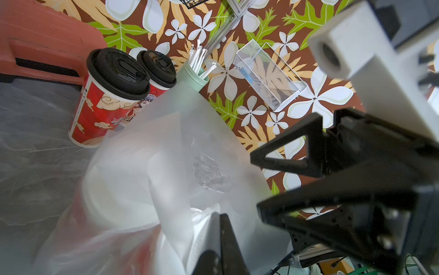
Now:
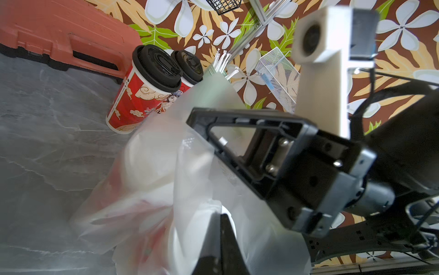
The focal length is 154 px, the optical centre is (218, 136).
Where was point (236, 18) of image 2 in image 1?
[209, 11]
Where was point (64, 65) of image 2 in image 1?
[7, 77]
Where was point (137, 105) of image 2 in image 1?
[101, 116]
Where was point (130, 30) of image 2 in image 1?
[90, 28]
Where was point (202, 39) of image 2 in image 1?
[175, 35]
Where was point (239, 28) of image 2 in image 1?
[214, 21]
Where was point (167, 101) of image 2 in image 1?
[139, 106]
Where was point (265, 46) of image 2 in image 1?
[242, 38]
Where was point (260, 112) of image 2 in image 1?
moved
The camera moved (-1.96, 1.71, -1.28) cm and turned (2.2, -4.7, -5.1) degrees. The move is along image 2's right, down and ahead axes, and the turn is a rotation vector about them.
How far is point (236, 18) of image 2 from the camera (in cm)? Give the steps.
In image 1: (209, 11)
Lens distortion: small, but non-square pixels can throw off triangulation
Depth by eye ≈ 66.6 cm
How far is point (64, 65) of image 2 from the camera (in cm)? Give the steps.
In image 1: (7, 77)
Lens distortion: small, but non-square pixels can throw off triangulation
Depth by eye ≈ 30.2 cm
